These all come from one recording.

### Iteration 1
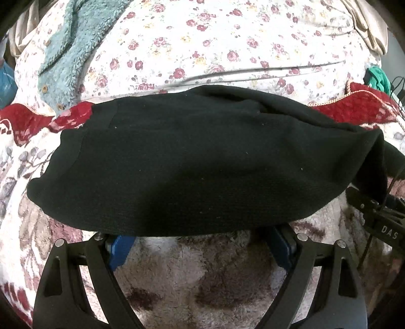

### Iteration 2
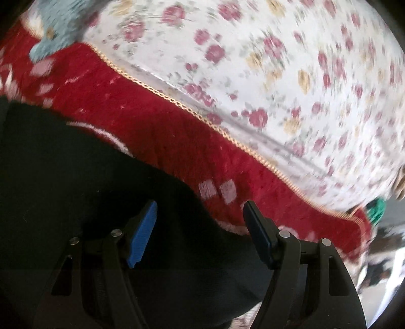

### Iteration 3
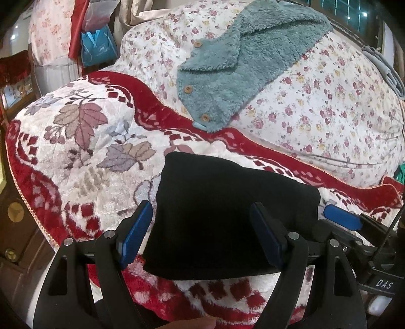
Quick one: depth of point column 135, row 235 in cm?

8.1 cm

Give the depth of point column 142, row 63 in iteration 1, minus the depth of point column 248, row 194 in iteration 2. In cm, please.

8.9 cm

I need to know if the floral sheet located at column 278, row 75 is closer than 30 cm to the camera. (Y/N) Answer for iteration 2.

Y

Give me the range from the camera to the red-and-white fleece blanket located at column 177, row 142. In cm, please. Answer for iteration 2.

15.8 cm

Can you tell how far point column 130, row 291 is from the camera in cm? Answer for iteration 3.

12.7 cm

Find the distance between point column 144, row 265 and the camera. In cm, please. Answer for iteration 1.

9.1 cm

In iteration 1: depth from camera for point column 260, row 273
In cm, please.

8.7 cm

